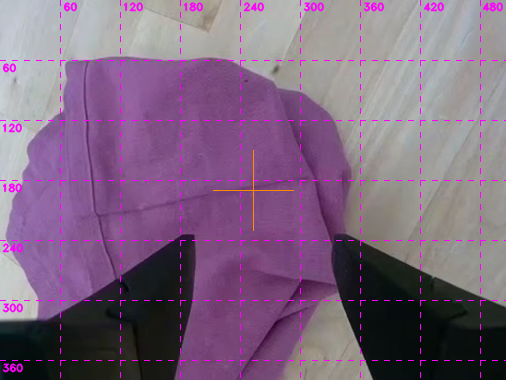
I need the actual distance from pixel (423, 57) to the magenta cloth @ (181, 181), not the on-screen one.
about 128 millimeters
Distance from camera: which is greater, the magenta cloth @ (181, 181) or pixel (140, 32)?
pixel (140, 32)
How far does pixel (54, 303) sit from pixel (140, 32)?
about 169 millimeters
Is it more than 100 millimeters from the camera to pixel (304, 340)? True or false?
true
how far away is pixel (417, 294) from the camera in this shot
about 68 millimeters
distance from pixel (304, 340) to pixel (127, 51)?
about 198 millimeters
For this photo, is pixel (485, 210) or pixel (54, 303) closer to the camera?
pixel (485, 210)
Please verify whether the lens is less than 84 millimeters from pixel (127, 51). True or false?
false
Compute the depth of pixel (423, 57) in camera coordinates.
about 163 millimeters
